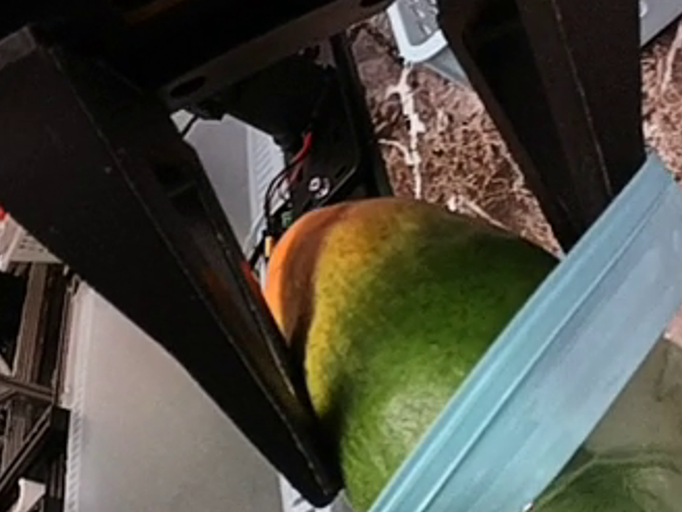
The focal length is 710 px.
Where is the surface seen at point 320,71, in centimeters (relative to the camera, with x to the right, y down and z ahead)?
(-1.4, -12.9, 48.7)

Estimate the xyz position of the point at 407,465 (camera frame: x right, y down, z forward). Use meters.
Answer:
(0.007, 0.022, 0.072)

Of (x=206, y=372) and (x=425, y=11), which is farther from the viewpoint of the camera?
(x=425, y=11)

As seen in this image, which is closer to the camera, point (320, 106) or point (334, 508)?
point (334, 508)

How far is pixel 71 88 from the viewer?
0.246ft

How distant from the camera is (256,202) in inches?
21.14

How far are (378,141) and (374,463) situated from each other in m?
0.360

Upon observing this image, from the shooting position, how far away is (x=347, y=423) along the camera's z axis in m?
0.096

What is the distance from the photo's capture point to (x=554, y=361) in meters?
0.071

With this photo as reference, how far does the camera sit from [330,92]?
1.582ft

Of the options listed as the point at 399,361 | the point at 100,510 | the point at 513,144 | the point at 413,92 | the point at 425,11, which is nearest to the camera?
the point at 399,361

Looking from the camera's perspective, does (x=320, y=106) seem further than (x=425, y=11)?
Yes

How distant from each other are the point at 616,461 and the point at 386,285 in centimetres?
4.1

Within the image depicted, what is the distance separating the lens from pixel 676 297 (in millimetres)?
75

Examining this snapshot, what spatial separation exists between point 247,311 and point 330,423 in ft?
0.065

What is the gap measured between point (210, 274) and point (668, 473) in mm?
62

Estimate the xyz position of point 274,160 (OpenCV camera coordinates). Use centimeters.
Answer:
(-5.0, -7.3, 53.6)

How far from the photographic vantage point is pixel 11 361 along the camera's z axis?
349.0 centimetres

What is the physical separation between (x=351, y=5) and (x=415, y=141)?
11.19 inches

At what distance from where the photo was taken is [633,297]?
73 millimetres

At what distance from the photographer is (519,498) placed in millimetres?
69

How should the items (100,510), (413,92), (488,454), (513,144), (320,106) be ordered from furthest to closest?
1. (100,510)
2. (320,106)
3. (413,92)
4. (513,144)
5. (488,454)

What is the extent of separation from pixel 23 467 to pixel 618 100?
849 mm
